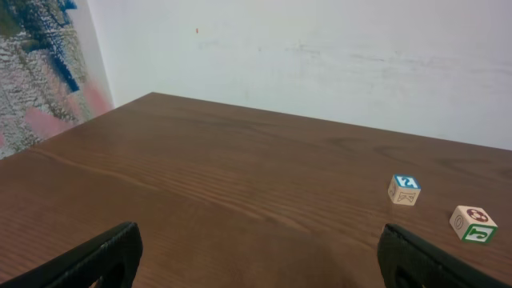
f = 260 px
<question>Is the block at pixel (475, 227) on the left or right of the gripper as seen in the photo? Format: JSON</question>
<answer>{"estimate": "right"}</answer>
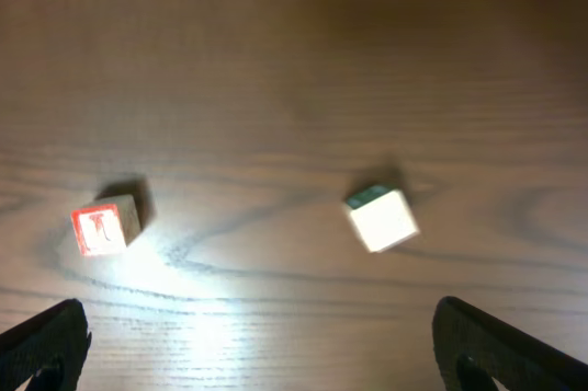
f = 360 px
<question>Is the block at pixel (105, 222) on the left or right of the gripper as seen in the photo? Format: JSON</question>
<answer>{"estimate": "left"}</answer>
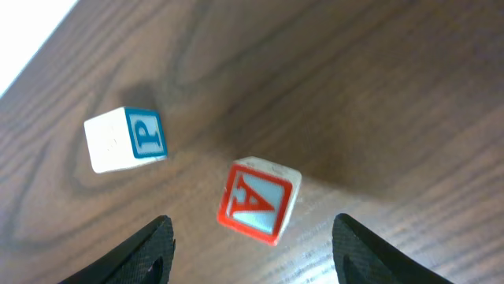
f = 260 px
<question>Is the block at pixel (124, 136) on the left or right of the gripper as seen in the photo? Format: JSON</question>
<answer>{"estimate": "left"}</answer>
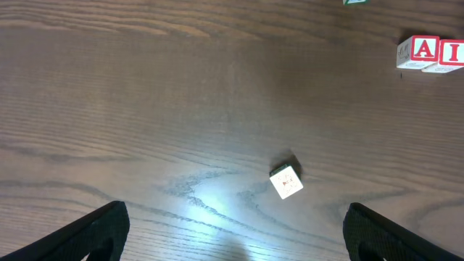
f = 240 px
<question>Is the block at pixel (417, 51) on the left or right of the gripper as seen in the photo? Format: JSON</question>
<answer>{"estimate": "right"}</answer>
